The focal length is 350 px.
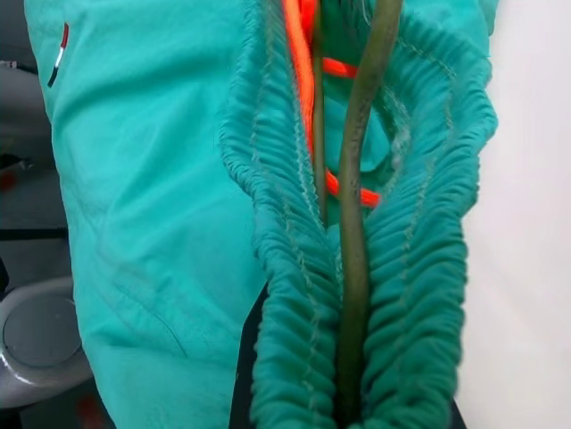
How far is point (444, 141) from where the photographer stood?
84 millimetres

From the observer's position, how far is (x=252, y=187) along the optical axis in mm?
87

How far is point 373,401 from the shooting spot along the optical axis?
64 mm

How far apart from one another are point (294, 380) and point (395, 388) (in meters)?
0.018

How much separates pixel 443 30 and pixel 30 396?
0.353 metres

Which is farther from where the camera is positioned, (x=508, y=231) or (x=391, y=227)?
(x=508, y=231)

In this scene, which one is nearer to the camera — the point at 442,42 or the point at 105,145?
the point at 442,42

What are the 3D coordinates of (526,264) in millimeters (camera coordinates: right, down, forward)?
(127, 26, 182)

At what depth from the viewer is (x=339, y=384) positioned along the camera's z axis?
0.212 ft

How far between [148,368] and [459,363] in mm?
98

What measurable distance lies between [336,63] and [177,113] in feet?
0.254

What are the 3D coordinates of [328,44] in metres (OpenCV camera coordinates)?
(0.016, -0.059, 0.122)

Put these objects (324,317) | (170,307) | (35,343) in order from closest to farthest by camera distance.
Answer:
(324,317) → (170,307) → (35,343)

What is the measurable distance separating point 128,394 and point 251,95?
0.343 feet

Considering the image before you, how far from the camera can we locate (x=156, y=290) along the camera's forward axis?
5.50 inches

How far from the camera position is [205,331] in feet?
0.433

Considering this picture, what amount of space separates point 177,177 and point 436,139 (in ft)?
0.353

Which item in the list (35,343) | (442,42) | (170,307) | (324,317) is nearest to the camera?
(324,317)

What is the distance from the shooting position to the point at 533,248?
0.603 ft

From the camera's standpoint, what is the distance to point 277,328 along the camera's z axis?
61mm

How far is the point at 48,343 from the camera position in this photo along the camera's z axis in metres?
0.282

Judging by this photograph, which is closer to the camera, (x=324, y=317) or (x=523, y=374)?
(x=324, y=317)

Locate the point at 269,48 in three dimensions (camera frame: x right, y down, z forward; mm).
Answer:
(-4, -54, 114)
